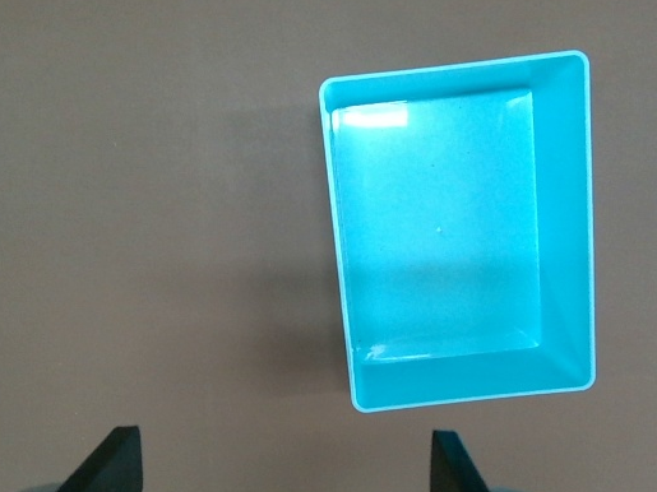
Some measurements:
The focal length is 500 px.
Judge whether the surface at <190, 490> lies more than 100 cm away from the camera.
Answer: No.
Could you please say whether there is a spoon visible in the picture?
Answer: No, there is no spoon visible in the picture.
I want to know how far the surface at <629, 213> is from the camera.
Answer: 55.8 cm.
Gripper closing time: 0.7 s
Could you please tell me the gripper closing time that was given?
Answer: 0.7 s
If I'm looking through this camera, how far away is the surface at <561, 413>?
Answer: 58.7 cm.
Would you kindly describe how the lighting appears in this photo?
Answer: The lighting is fairly even, with soft shadows on the surface and a bright reflection near one corner.
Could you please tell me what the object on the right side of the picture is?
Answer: It is an empty blue rectangular plastic tray or bin.
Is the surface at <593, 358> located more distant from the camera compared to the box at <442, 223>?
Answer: No.
